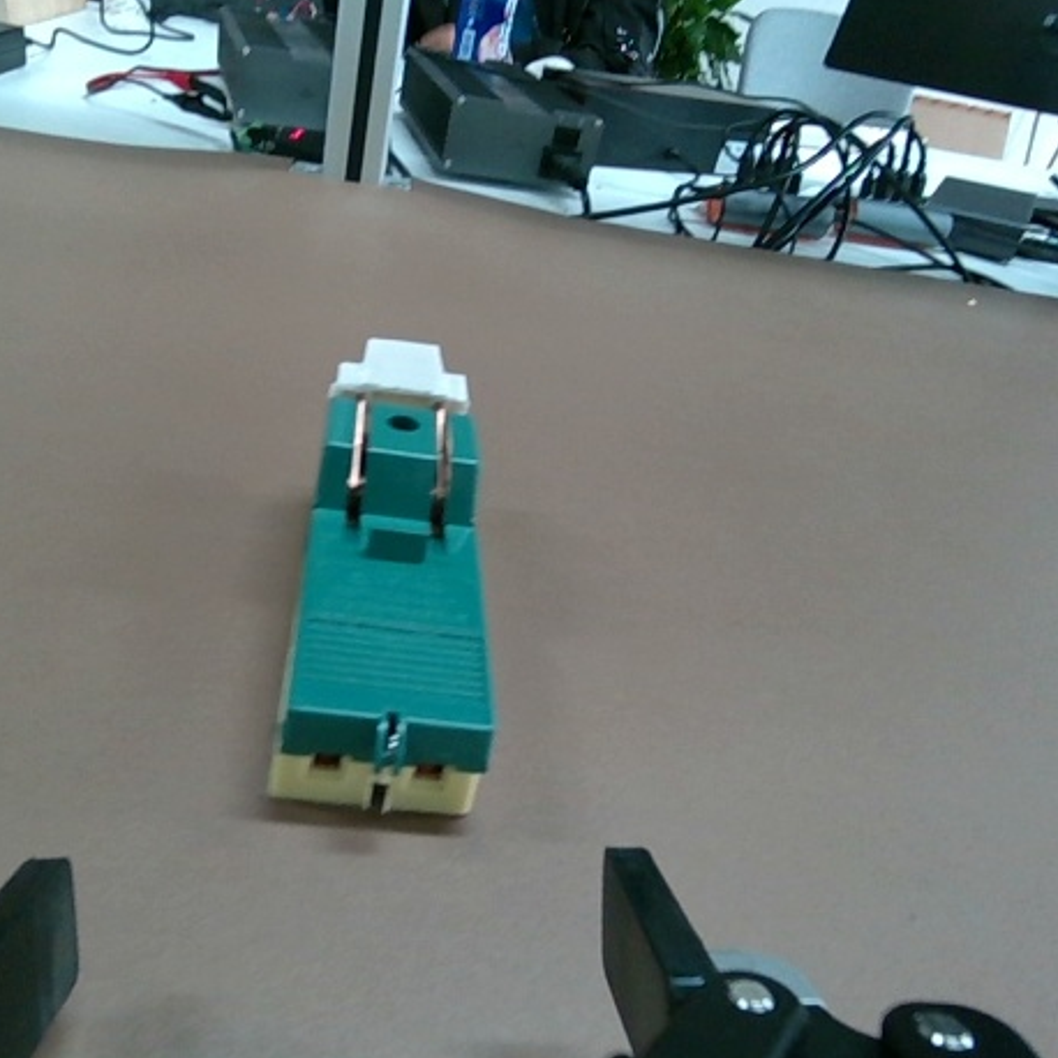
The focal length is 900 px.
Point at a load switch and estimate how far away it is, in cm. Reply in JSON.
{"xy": [391, 606], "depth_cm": 20.0}
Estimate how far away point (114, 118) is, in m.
0.635
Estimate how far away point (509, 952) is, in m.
0.168
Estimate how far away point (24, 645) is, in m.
0.213
